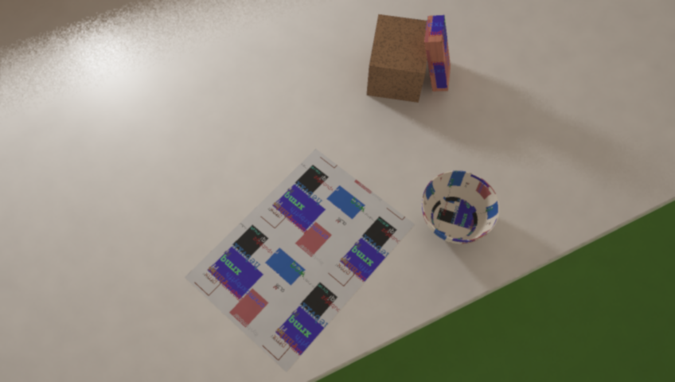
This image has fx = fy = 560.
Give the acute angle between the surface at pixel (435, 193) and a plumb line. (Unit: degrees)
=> ~27 deg
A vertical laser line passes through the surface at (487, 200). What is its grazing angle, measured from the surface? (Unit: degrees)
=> ~19 deg
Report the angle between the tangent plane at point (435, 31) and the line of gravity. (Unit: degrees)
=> ~75 deg
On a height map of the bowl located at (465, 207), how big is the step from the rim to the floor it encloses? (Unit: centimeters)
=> ~5.7 cm
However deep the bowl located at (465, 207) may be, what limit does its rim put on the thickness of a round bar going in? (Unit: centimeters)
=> ~11.2 cm
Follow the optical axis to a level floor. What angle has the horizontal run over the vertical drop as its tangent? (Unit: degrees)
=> ~26 deg
